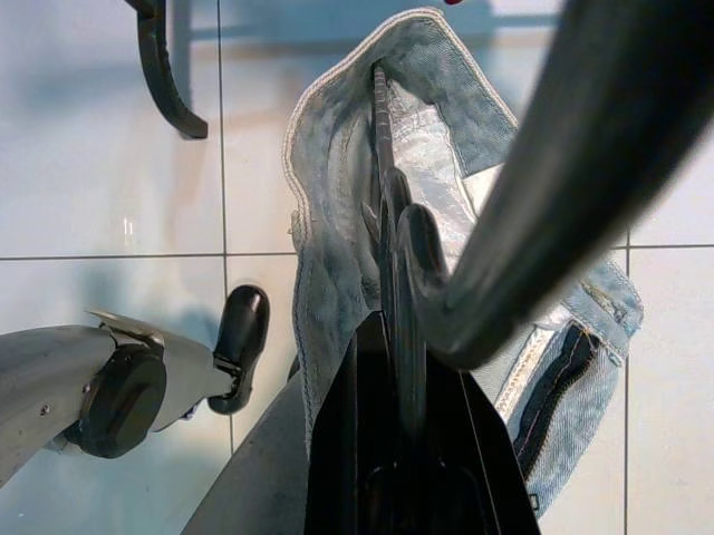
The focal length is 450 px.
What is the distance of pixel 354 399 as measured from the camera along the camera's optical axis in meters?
0.074

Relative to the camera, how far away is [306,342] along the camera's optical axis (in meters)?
0.112

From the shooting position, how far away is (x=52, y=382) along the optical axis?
0.269 m

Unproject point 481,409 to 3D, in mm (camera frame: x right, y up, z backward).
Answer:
(21, -25, -74)

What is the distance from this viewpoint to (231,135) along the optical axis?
636mm

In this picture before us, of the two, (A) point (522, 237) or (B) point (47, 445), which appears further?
(B) point (47, 445)

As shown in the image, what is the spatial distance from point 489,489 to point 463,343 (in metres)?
0.021

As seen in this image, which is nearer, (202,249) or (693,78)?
(693,78)

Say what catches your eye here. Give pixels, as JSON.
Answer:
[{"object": "hanger", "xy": [416, 268]}, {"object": "denim garment", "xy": [336, 223]}]

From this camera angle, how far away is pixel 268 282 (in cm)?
64.1

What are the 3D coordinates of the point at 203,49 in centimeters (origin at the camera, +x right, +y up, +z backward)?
(-21.8, 30.1, -63.3)

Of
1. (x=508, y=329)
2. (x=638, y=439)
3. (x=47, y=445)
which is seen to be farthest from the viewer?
(x=638, y=439)

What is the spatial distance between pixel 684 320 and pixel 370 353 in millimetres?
688

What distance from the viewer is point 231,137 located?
0.636 meters

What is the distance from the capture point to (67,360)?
0.285m

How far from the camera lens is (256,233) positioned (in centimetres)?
64.0

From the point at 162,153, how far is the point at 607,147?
0.690 metres

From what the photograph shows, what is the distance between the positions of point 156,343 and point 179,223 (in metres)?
0.315
